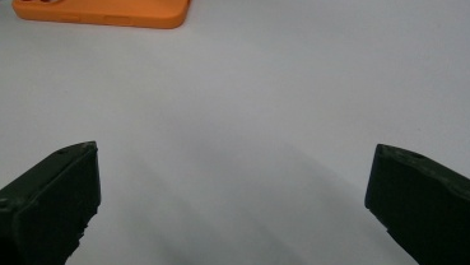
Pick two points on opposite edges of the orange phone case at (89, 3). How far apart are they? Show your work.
Actual span ≈ 15.4 cm
Opposite edges: (12, 3), (190, 3)
Span in the image = 190 - 12 = 178 px
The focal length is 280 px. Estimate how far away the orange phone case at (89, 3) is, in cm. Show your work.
Distance from the camera = focal length × actual span / span in the image = 280 × 15.4 / 178 = 24.2 cm
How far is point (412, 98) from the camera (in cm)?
17.6
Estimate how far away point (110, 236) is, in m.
0.129
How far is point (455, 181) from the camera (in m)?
0.064
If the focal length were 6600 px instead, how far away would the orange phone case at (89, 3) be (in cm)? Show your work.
Distance from the camera = focal length × actual span / span in the image = 6600 × 15.4 / 178 = 571.0 cm
